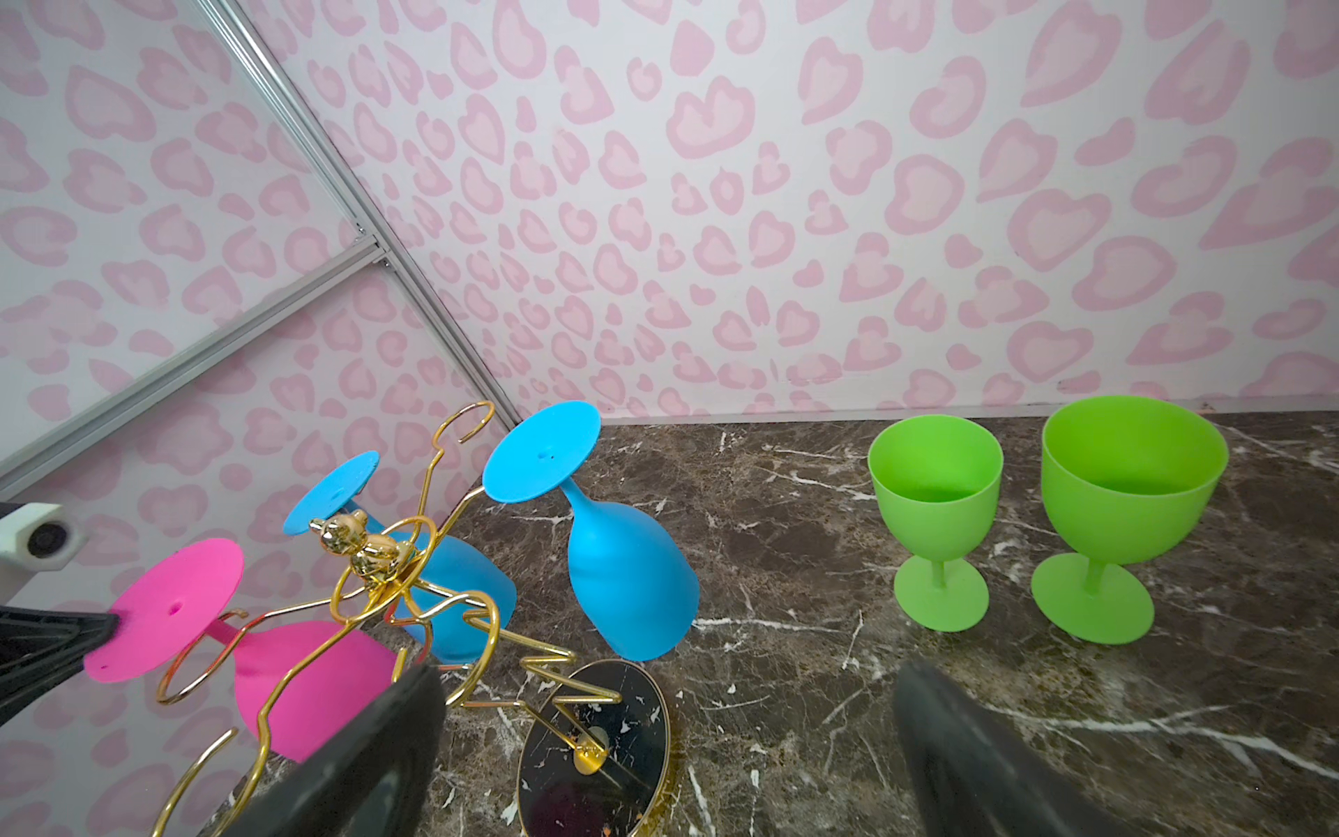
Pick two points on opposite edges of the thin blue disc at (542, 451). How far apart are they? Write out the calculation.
Real size ≈ 7.8 cm
Endpoints: (488, 494), (597, 409)
Apparent size = √((597 - 488)² + (494 - 409)²) = 138 px
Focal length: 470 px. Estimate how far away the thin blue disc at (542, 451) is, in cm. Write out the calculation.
Depth = focal length · real size / apparent size = 470 · 7.8 / 138 = 26.6 cm
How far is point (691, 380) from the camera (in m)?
0.749
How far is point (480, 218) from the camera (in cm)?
70.8
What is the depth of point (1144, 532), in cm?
28.1
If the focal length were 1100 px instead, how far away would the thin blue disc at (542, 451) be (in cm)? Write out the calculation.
Depth = focal length · real size / apparent size = 1100 · 7.8 / 138 = 62.2 cm
